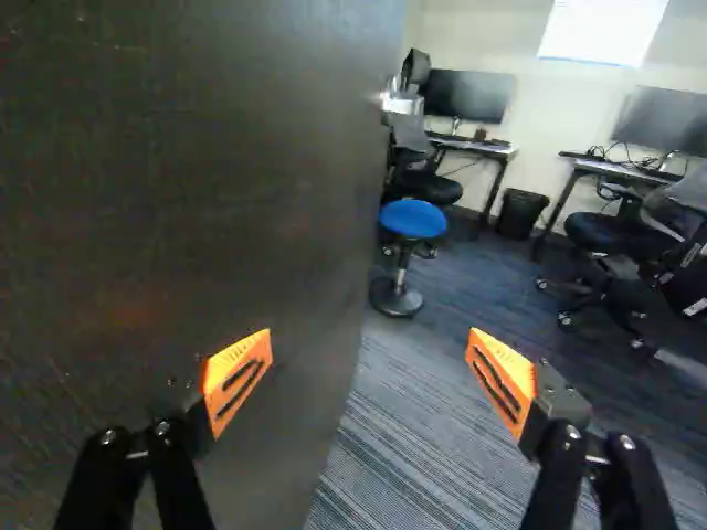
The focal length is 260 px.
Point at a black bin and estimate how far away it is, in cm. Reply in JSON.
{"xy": [521, 210], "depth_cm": 233.9}
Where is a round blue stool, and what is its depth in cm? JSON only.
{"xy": [415, 221], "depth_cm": 116.8}
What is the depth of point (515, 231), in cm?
245.0
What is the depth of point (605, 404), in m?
1.096
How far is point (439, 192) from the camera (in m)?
1.718
